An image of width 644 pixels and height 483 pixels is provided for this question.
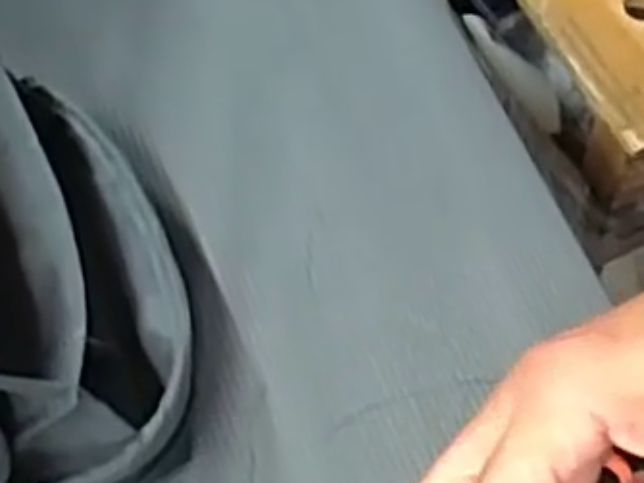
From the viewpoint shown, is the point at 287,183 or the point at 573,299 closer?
the point at 573,299

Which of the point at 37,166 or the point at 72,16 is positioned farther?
the point at 72,16

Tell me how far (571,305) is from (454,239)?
5.5cm

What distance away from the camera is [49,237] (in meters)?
0.405

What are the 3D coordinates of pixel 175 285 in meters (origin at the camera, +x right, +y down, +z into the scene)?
(-0.052, 0.015, 0.412)

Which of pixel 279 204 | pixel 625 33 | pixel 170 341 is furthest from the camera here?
pixel 625 33

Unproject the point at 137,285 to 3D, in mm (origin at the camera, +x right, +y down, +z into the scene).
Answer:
(-69, 16, 429)

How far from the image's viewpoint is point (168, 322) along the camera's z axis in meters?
0.410

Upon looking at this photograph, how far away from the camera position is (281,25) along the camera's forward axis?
0.526m

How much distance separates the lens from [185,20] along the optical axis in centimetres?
52.3

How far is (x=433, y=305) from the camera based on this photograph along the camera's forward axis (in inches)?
17.44

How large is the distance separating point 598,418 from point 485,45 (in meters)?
0.759

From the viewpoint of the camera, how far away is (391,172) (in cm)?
47.8

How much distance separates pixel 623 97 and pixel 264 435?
0.448 meters

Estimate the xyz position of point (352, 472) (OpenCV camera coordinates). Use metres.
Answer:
(0.011, 0.082, 0.416)

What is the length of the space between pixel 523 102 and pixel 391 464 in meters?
0.585

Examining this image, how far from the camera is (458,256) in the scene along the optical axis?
1.480 feet

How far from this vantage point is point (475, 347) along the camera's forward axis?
17.01 inches

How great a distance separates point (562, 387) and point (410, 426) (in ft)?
0.560

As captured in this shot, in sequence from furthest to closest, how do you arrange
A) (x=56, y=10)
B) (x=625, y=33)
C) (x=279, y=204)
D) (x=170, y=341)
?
(x=625, y=33), (x=56, y=10), (x=279, y=204), (x=170, y=341)

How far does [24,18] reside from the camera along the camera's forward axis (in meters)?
0.516

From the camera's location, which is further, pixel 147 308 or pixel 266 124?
pixel 266 124

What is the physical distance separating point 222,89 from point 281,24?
4.8cm
